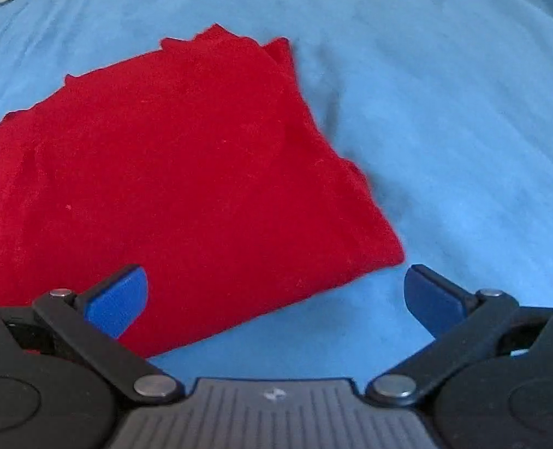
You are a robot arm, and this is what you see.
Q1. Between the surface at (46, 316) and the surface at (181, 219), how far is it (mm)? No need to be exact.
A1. roughly 116 mm

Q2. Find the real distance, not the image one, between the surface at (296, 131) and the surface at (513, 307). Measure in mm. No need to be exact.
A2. Roughly 153 mm in a straight line.

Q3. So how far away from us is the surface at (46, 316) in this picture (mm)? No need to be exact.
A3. Estimated at 78 mm.

